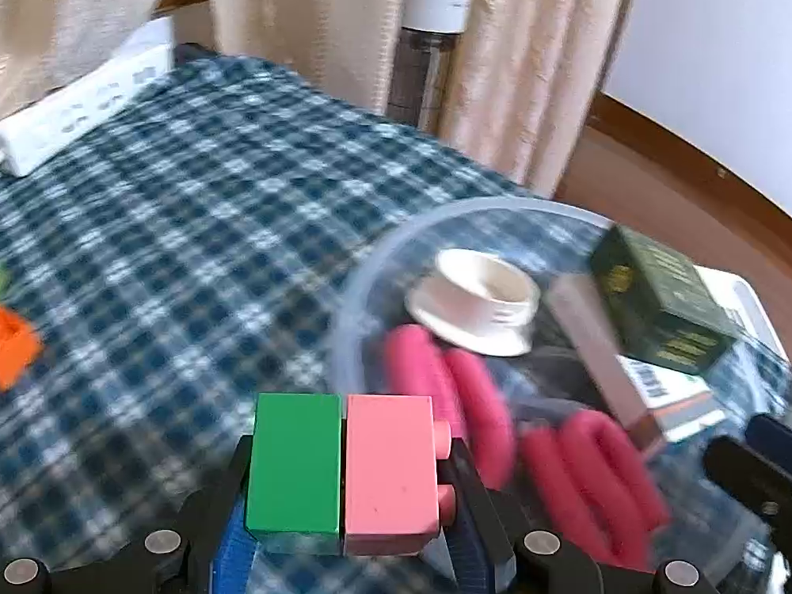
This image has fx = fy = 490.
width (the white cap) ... 2.3 inches
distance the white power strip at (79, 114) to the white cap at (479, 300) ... 13.8 inches
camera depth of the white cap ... 8.2 inches
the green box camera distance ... 7.1 inches
